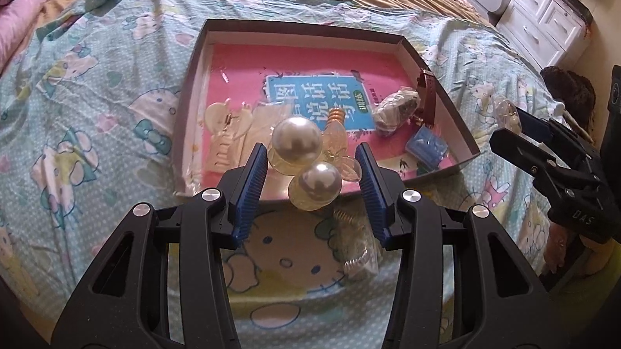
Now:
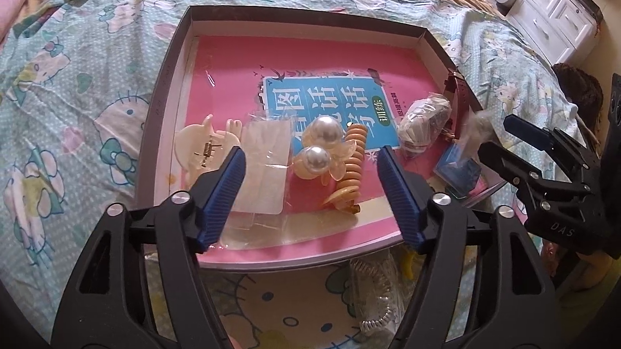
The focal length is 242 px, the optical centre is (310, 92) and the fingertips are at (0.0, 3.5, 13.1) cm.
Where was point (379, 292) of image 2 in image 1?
[358, 237]
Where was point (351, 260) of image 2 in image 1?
[335, 210]
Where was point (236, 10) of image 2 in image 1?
[243, 23]
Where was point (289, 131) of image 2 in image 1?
[287, 112]
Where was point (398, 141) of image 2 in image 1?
[373, 124]
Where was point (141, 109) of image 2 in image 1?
[169, 97]
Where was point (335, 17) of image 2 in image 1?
[325, 28]
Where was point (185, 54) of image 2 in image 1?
[203, 57]
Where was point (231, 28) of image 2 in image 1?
[240, 38]
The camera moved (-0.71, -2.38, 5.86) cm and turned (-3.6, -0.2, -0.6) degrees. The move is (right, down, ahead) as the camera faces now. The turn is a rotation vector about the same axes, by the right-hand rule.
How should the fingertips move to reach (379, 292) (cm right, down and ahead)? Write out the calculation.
Match in image 1: (358, 237)
Lens distortion: too large to triangulate
Estimated depth ~ 10.7 cm
Right of the camera ~ 4.3 cm
Down from the camera ~ 12.5 cm
From the fingertips = (right, down, depth) - fingertips = (4.3, 12.5, 10.7) - (0.0, 3.5, 13.1) = (4.3, 9.0, -2.4) cm
Between the fingers? no
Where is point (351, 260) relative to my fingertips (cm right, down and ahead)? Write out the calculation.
Match in image 1: (335, 210)
Lens distortion: too large to triangulate
Estimated depth ~ 12.9 cm
Right of the camera ~ 2.8 cm
Down from the camera ~ 11.1 cm
From the fingertips = (right, down, depth) - fingertips = (2.8, 11.1, 12.9) - (0.0, 3.5, 13.1) = (2.8, 7.6, -0.2) cm
Between the fingers? no
